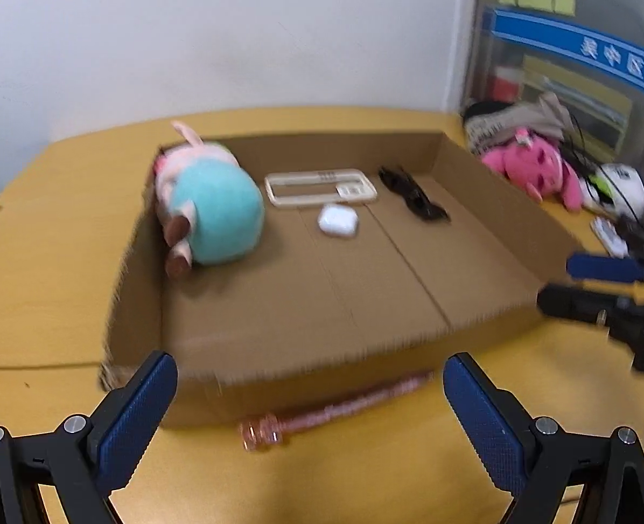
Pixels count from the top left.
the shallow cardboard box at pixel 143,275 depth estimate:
24.6 cm
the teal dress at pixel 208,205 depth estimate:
27.2 cm
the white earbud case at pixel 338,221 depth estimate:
38.2 cm
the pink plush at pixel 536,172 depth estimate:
51.9 cm
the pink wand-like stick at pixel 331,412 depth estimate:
21.9 cm
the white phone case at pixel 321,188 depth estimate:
46.4 cm
